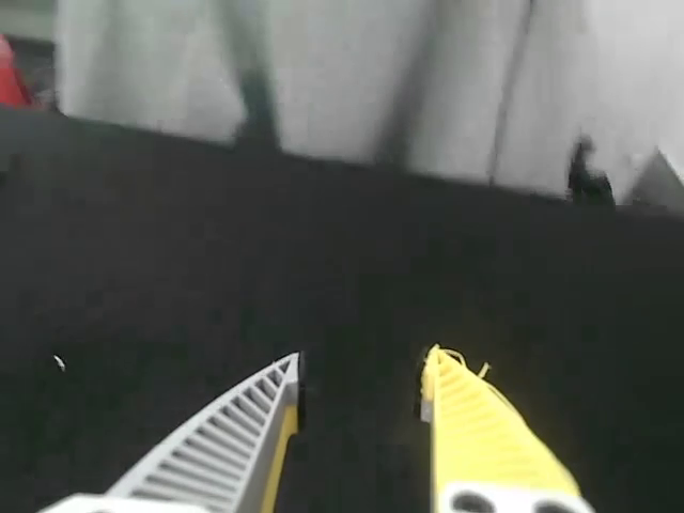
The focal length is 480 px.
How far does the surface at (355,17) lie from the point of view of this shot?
50.9 cm
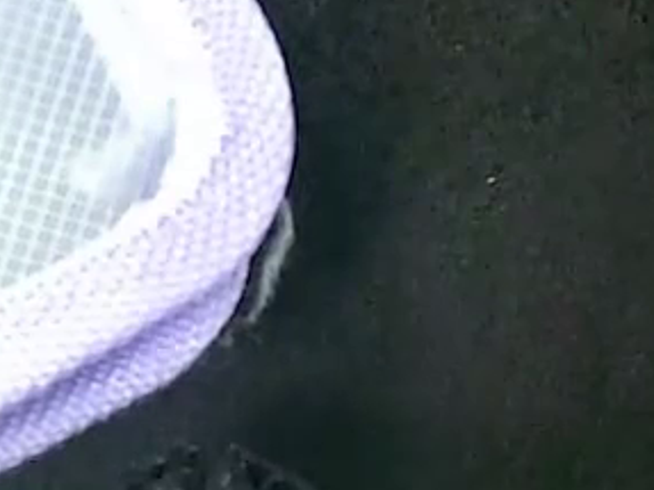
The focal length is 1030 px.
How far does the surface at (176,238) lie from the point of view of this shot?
14.2 cm
